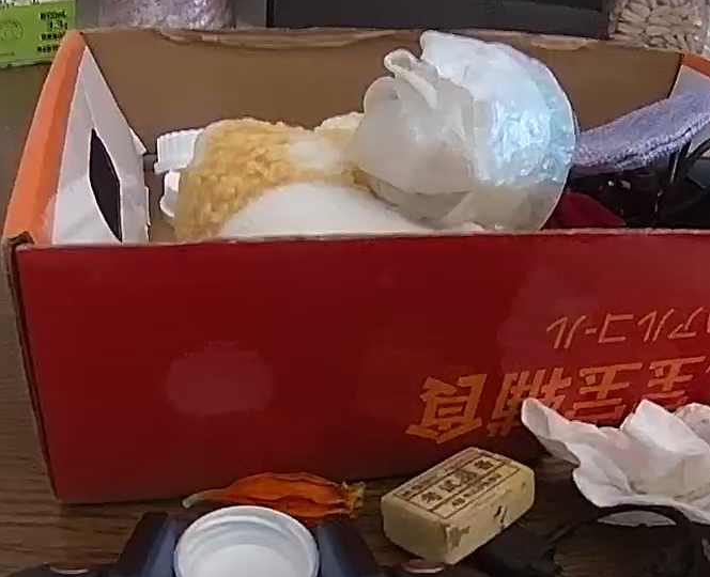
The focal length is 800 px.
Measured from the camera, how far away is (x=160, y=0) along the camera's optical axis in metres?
0.55

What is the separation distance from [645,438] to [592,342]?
1.09 inches

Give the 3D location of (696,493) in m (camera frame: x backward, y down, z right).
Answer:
(-0.167, 0.045, 0.079)

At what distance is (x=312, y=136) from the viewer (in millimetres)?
254

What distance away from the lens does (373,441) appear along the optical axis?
190 mm

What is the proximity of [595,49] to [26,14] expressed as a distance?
1.342 feet

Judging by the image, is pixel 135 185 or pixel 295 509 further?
pixel 135 185

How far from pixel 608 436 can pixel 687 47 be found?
0.54 metres

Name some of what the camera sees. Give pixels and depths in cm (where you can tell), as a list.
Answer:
- black cable (610,558)
- red cardboard box (364,371): 17.7 cm
- white bottle cap (248,563): 13.1 cm
- yellow wrapped block (460,504): 17.1 cm
- orange petal (299,494)

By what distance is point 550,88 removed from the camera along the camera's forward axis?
0.23 meters

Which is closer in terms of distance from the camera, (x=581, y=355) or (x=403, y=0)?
(x=581, y=355)

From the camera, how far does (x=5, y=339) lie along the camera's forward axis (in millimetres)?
243

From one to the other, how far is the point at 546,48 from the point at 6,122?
0.31 metres

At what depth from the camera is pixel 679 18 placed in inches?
23.48

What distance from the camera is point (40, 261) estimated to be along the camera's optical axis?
145mm

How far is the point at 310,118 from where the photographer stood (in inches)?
14.91

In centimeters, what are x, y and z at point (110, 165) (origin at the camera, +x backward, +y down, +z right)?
(-27.8, -4.6, -8.8)

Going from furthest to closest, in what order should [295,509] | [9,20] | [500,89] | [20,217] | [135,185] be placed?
[9,20] → [135,185] → [500,89] → [295,509] → [20,217]
